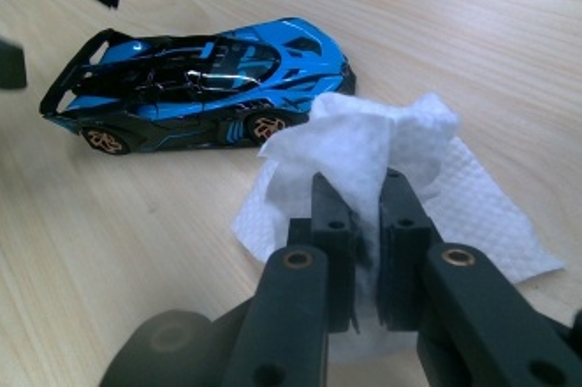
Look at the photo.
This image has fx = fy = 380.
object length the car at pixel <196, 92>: 6.1 in
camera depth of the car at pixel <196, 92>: 6.8 in
